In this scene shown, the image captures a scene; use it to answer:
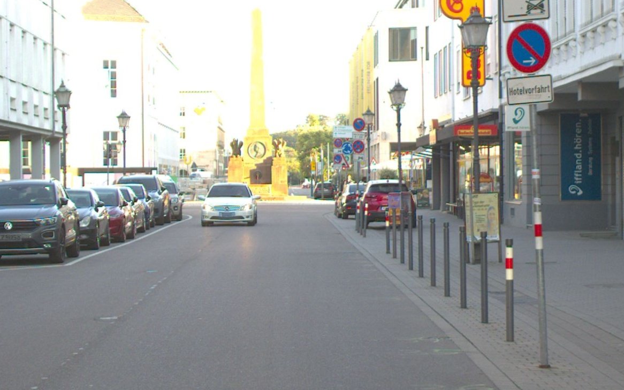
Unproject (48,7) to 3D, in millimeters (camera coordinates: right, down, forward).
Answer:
(-10742, -7631, 75047)

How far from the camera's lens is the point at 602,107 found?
5064 centimetres

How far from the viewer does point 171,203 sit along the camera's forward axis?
6229cm

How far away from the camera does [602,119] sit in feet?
167

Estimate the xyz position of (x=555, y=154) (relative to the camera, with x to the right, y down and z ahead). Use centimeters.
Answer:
(677, -111, 5088)

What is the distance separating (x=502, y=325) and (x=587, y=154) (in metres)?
32.4

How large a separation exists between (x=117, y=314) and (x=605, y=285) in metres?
8.35

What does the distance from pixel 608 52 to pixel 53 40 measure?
39566 millimetres

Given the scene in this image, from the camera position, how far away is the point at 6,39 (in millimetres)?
64043

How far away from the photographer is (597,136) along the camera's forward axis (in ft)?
167

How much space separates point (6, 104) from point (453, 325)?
46.5 m

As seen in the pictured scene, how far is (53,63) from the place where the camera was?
252 feet

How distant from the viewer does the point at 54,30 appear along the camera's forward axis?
76106 millimetres

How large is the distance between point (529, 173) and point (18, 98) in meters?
19.6

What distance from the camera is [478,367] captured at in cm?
1491

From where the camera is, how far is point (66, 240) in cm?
3333

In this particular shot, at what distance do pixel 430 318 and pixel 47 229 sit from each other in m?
14.6

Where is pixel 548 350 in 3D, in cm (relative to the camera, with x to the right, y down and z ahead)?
(213, 139, 1648)
